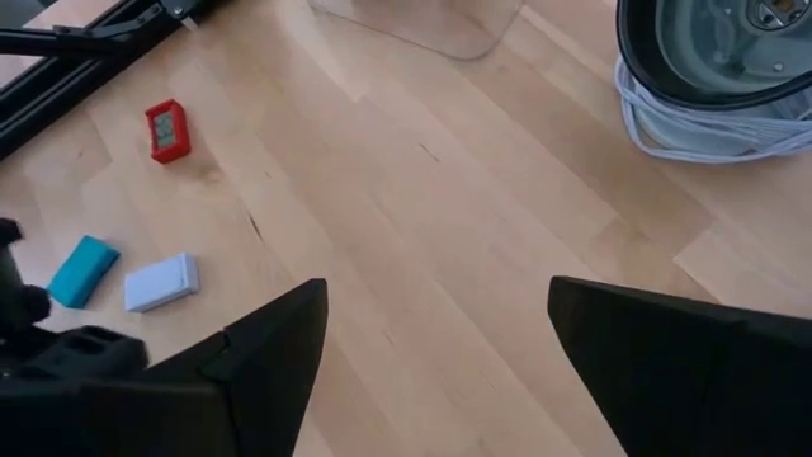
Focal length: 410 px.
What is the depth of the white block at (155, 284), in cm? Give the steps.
Actual span ~ 6.8 cm
Edges: (124, 297), (196, 269)
Apparent span = sqrt((196 - 124)**2 + (297 - 269)**2) = 77 px
Distance = focal length * actual span / apparent span = 410 * 6.8 / 77 = 36.2 cm
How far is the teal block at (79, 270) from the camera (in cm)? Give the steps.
Actual span ~ 3.5 cm
Edges: (66, 262), (97, 282)
Apparent span = sqrt((97 - 66)**2 + (282 - 262)**2) = 37 px
Distance = focal length * actual span / apparent span = 410 * 3.5 / 37 = 38.8 cm
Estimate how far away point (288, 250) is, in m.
0.363
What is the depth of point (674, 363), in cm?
6.5
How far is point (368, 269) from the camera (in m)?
0.343
